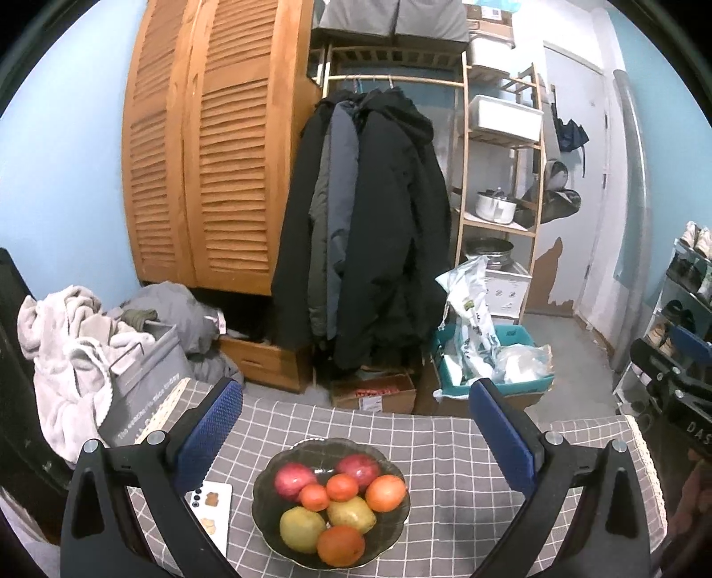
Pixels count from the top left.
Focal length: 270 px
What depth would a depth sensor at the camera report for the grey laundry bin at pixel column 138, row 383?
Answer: 16.4 in.
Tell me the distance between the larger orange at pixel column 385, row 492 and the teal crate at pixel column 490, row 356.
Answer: 20.5 in.
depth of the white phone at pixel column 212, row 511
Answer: 11.6 in.
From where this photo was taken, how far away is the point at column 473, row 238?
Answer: 40.6 in.
